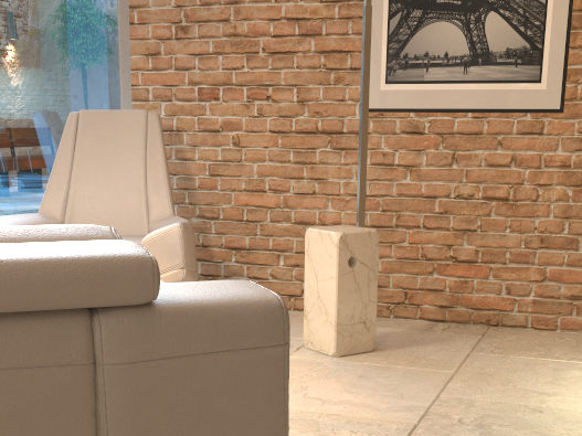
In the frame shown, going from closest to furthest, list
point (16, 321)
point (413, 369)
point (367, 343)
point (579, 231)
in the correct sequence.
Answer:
point (16, 321) < point (413, 369) < point (367, 343) < point (579, 231)

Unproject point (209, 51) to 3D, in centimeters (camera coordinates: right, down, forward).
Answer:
(-41, -81, 498)

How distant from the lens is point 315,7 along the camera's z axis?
478 centimetres

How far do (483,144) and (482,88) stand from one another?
0.24m

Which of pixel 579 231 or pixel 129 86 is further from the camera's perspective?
pixel 129 86

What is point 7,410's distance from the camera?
5.24ft

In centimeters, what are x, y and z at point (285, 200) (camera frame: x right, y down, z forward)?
(-3, -8, 491)

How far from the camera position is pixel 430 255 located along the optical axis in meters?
4.69

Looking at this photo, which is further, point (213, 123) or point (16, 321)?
point (213, 123)

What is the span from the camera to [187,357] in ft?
5.54

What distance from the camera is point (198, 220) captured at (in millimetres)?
5082

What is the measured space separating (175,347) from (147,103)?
3566mm

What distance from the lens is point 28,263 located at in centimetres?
159

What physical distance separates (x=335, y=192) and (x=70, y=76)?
5.35ft

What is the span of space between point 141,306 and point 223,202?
3.34 meters

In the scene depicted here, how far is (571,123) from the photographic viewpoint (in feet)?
14.6

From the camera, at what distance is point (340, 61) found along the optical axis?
476 cm

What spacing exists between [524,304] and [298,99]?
1462 mm

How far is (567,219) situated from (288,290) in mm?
1398

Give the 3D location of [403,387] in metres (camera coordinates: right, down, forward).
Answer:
(0.42, 0.62, 3.51)

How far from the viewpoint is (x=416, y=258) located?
471 centimetres

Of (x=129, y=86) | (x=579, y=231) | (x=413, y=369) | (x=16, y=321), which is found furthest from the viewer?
(x=129, y=86)
